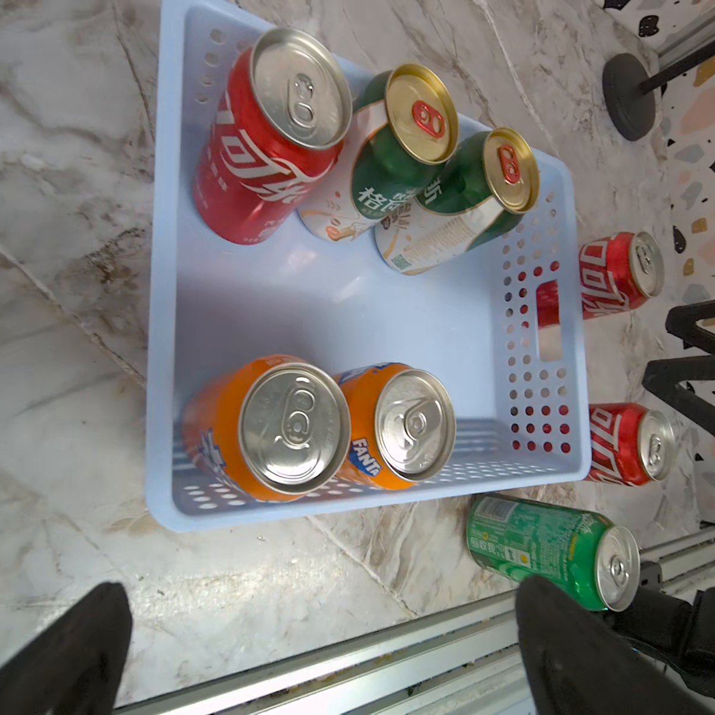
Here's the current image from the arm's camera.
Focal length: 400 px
Out of the red can at (282, 120) and the dark green-and-white aluminium can at (564, 544), closest to the camera is the red can.
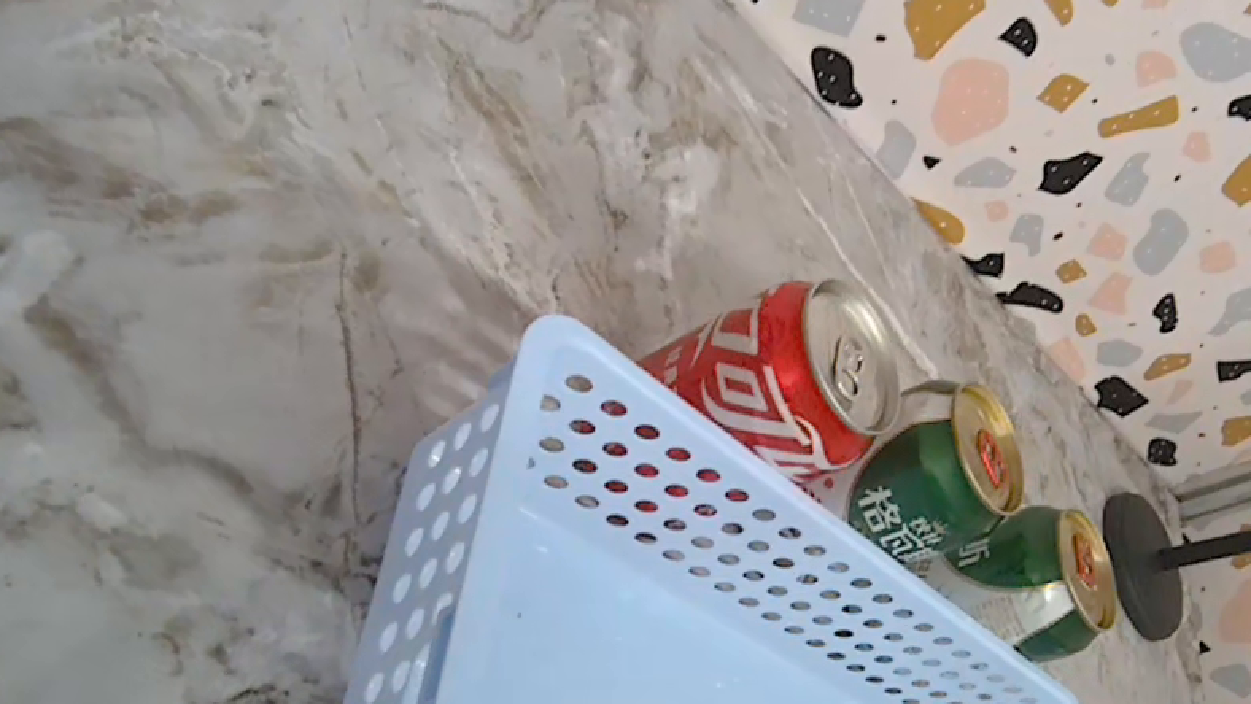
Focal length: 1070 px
Out of the red can at (784, 367) and the dark green-and-white aluminium can at (1027, 579), closest to the camera is the red can.
